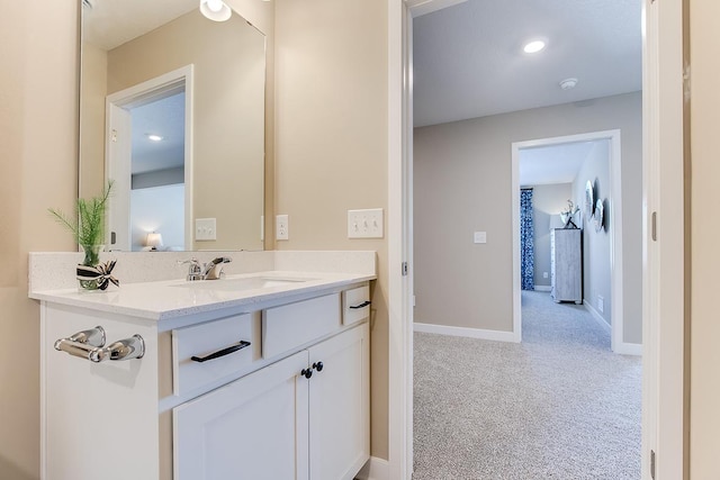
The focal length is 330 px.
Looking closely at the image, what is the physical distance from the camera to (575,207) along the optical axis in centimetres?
656

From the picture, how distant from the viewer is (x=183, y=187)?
131 centimetres

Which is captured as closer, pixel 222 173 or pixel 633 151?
pixel 222 173

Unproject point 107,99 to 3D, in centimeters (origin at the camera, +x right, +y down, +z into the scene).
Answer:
(-82, -46, 107)

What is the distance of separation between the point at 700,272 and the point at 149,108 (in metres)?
1.77

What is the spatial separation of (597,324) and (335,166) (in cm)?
429

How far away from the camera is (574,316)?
181 inches

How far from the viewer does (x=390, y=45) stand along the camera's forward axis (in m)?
1.36

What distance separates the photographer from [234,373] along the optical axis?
787mm

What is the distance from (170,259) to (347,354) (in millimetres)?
754

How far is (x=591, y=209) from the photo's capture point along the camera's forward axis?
4.77 metres

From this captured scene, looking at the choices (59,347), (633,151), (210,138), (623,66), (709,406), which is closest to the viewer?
(59,347)

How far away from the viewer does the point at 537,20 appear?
2037 millimetres

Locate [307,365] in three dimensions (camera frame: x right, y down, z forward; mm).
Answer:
(-162, 391, 1021)

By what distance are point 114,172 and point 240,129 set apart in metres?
0.59

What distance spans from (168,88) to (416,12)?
3.49ft

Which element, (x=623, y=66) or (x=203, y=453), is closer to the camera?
(x=203, y=453)

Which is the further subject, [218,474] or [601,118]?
[601,118]

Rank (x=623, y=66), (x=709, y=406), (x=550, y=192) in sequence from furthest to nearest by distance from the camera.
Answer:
(x=550, y=192) → (x=623, y=66) → (x=709, y=406)

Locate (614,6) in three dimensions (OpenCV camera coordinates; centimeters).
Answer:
(149, -136, 192)

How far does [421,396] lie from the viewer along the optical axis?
215 centimetres

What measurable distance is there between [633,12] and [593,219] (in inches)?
131

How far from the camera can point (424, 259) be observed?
12.6ft
